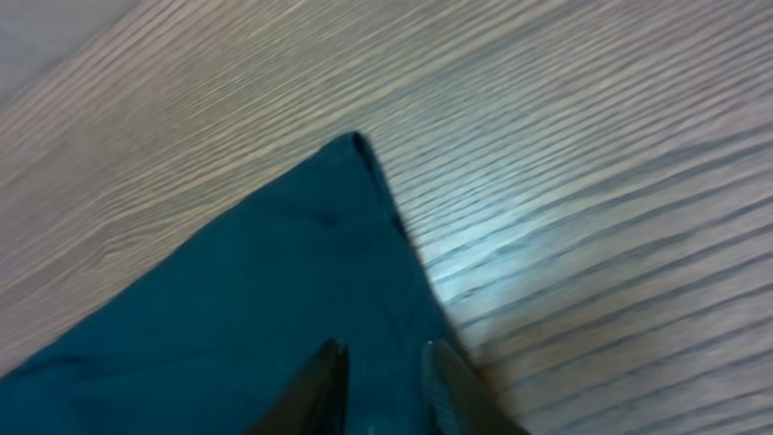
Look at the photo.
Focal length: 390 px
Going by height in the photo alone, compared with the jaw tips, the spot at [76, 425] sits lower.
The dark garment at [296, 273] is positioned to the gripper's left.
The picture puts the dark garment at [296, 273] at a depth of 20.6 centimetres.
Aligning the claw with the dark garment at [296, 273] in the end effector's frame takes 4.6 centimetres left and 4.2 centimetres down.
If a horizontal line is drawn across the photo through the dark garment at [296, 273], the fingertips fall below it.
